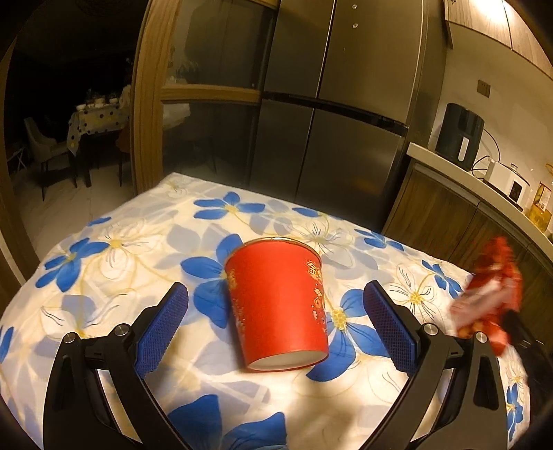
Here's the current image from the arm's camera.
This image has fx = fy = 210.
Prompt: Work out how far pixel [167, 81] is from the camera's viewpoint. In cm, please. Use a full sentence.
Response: The distance between the lens and pixel [167, 81] is 65.9 centimeters.

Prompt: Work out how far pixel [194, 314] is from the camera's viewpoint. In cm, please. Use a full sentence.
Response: The distance between the lens and pixel [194, 314] is 15.1 centimeters.

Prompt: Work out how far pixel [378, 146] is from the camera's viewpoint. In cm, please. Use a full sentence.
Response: The distance between the lens and pixel [378, 146] is 61.3 centimeters.

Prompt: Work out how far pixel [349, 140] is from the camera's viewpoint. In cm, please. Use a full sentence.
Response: The distance between the lens and pixel [349, 140] is 68.1 centimeters.

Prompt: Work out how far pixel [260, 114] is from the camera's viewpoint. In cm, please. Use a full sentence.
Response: The distance between the lens and pixel [260, 114] is 96.1 centimeters.

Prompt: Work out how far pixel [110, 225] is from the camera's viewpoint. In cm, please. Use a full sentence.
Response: The distance between the lens and pixel [110, 225] is 21.9 centimeters.

